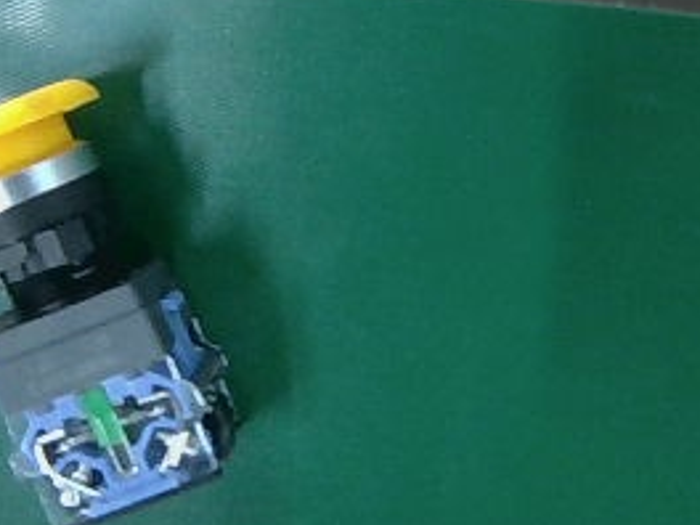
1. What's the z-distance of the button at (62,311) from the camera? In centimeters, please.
23.4 centimeters
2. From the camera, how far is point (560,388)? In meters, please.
0.247 meters
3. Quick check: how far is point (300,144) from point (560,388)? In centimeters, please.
7.1 centimeters
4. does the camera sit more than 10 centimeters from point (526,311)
yes
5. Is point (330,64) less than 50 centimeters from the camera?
yes
